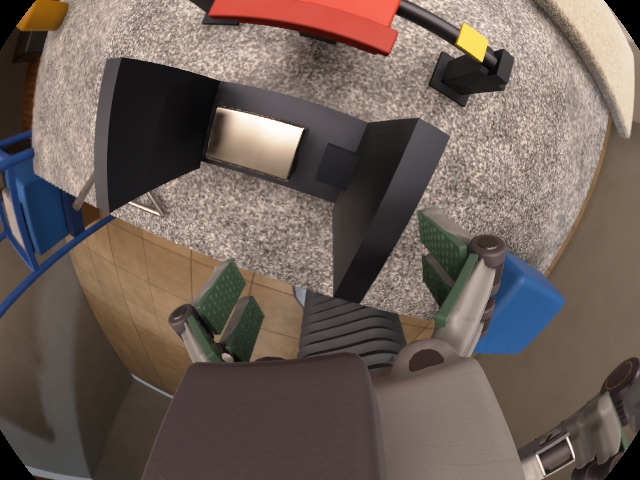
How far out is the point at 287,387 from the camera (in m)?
0.02

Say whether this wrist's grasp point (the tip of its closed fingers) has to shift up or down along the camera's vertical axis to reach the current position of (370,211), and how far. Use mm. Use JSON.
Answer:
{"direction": "up", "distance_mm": 36}

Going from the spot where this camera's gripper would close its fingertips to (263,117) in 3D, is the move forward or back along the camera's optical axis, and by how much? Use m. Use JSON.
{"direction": "forward", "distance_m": 0.056}

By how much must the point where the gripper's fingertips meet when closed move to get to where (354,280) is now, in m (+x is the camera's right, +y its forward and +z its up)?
(0.015, 0.005, -0.006)

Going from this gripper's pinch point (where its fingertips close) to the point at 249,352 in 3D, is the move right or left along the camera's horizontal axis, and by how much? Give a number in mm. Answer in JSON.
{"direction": "left", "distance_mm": 50}

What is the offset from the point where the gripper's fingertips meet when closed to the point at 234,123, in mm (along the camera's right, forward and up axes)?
(-93, 58, 136)

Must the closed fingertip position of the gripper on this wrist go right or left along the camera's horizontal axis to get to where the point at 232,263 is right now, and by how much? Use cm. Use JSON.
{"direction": "left", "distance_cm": 6.1}

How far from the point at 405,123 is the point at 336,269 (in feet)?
0.36

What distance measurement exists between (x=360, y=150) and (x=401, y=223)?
0.441 ft

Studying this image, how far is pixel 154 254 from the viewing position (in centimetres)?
132.5

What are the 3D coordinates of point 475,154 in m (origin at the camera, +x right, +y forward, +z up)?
(0.233, 0.262, 0.128)

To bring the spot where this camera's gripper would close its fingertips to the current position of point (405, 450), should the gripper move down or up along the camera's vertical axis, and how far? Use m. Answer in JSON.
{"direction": "down", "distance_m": 0.017}

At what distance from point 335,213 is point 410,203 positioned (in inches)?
5.59

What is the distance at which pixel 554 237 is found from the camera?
31.4 centimetres

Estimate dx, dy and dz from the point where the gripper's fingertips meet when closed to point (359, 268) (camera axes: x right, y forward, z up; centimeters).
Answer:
(1.7, 0.1, 0.2)

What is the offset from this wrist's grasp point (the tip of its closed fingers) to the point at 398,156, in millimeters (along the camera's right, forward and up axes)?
(34, -27, 63)

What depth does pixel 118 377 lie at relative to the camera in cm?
249.7

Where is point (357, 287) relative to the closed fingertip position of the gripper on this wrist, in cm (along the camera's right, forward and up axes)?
(1.7, 0.8, -1.2)

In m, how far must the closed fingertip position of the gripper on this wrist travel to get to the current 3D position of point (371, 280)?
0.03

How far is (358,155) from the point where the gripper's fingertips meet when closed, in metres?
0.15
